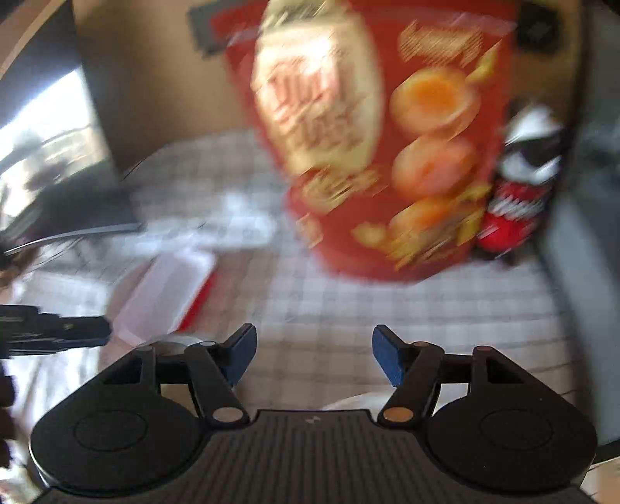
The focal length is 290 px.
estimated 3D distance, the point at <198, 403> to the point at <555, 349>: 40.7 centimeters.
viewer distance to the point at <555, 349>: 26.6 centimeters.
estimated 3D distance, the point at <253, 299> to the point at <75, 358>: 34.2 centimeters.
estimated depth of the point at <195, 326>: 39.2 centimeters.
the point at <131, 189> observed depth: 47.5 centimeters.
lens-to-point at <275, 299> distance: 40.2 centimeters.
